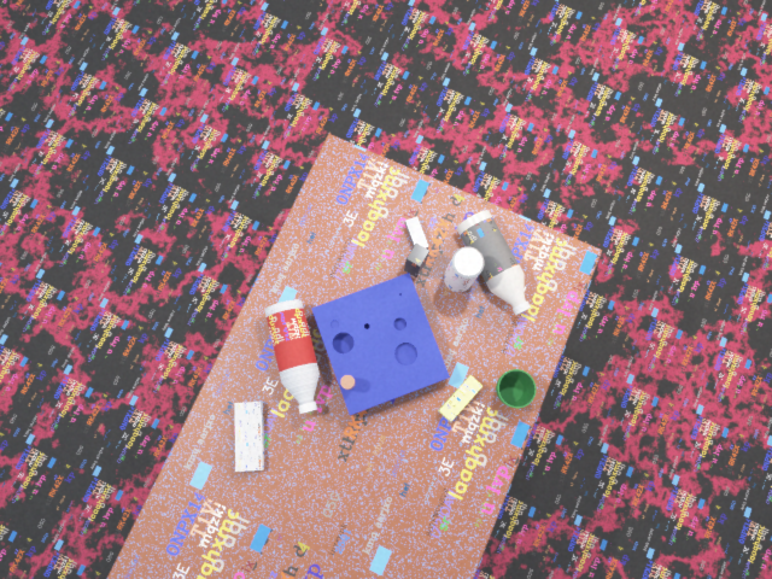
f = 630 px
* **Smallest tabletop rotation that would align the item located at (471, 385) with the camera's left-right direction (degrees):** 47°
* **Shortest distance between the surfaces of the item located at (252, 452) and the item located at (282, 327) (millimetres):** 49 millimetres
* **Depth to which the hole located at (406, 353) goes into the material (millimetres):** 10 millimetres
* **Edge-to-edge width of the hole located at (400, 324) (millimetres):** 22 millimetres
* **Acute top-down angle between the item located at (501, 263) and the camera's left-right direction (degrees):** 63°
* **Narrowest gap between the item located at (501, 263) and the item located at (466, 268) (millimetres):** 8 millimetres
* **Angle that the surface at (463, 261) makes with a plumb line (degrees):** 90°
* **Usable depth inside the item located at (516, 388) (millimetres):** 52 millimetres
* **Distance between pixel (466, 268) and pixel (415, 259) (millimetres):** 92 millimetres
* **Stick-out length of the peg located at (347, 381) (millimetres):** 47 millimetres
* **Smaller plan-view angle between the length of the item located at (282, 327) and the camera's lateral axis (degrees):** 75°
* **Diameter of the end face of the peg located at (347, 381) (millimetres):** 23 millimetres
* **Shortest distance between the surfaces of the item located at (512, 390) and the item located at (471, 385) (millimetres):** 22 millimetres
